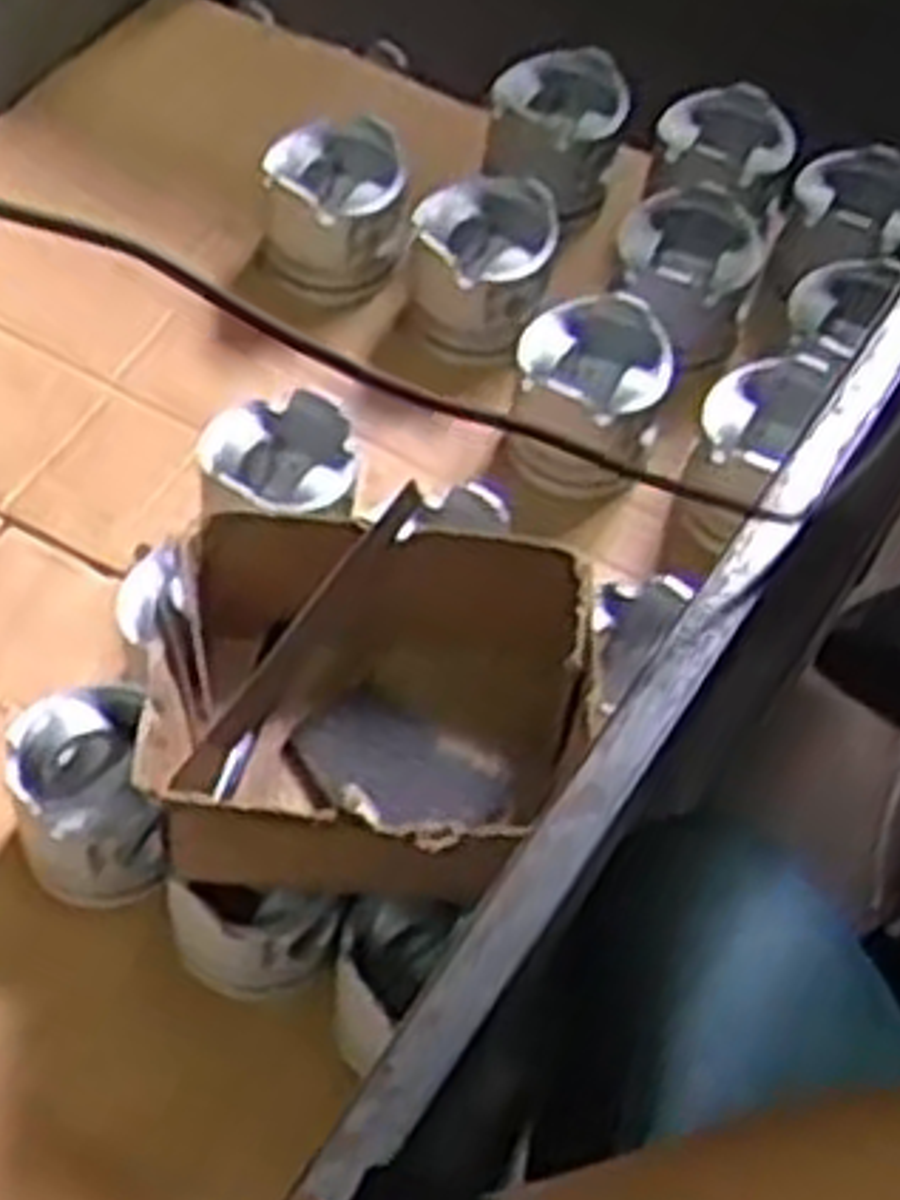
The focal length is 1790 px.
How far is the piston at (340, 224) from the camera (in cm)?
119.6
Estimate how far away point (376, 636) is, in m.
0.830
